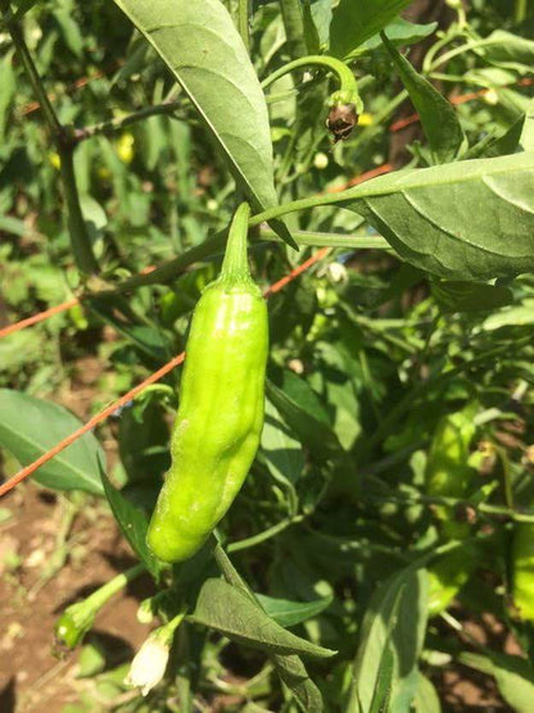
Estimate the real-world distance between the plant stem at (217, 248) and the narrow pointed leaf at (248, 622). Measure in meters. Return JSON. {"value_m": 0.117}
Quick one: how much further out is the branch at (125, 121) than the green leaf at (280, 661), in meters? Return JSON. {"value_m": 0.077}
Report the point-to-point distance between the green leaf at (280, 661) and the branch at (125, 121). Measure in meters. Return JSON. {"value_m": 0.201}
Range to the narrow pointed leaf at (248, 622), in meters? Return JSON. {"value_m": 0.321}
